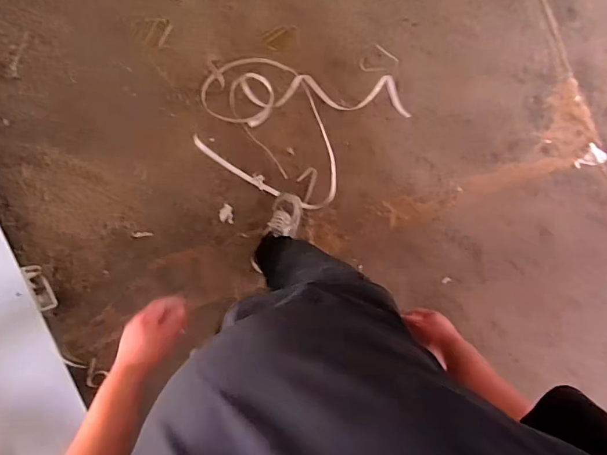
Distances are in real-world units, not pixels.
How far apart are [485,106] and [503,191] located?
0.341 meters

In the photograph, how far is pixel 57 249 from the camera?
4.722 ft

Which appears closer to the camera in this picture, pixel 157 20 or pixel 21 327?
pixel 21 327

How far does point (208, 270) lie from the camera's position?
4.888 ft

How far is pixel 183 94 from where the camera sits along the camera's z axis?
1.469 m

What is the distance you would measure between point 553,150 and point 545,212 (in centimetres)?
24.1

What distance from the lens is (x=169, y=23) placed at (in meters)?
1.485

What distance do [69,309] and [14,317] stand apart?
199 millimetres

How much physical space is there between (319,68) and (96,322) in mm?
1212

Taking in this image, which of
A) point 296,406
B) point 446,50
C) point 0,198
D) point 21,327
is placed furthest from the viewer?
point 446,50

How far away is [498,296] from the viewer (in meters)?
1.697

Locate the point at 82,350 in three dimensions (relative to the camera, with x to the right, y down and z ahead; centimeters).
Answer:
(-77.9, 43.6, 148.9)

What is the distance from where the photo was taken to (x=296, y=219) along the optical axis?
4.841ft

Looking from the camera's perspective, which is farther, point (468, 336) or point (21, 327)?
point (468, 336)

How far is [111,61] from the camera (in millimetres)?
1477

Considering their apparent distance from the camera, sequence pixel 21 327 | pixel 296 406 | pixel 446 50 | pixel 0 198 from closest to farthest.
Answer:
pixel 296 406, pixel 21 327, pixel 0 198, pixel 446 50

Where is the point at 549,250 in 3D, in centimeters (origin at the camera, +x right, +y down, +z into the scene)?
(97.1, 9.1, 166.8)

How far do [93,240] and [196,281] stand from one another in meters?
0.383

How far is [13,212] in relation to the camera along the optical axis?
1.417m

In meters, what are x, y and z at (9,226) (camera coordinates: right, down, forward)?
(-0.983, -0.003, 1.407)

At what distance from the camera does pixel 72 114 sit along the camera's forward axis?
58.17 inches

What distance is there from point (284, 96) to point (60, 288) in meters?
1.021

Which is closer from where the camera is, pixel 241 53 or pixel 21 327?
pixel 21 327
